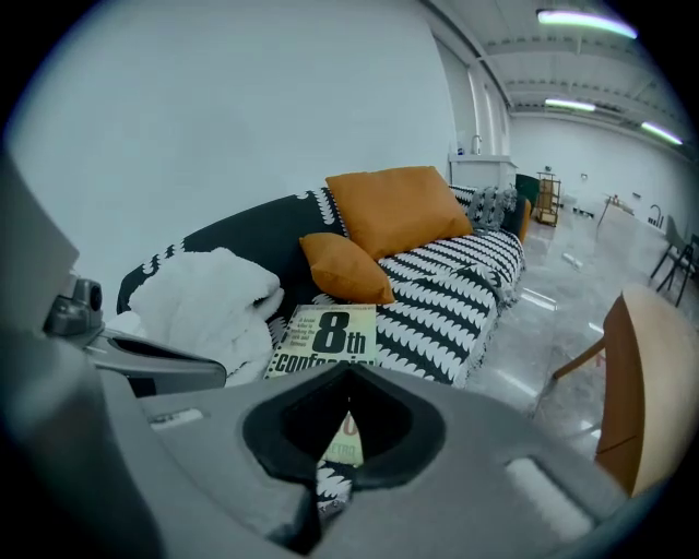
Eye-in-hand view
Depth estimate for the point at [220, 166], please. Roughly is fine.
0.39 m
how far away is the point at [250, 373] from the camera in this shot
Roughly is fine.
0.22 m
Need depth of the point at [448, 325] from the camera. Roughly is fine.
0.29 m
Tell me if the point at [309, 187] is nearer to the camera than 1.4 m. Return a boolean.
true
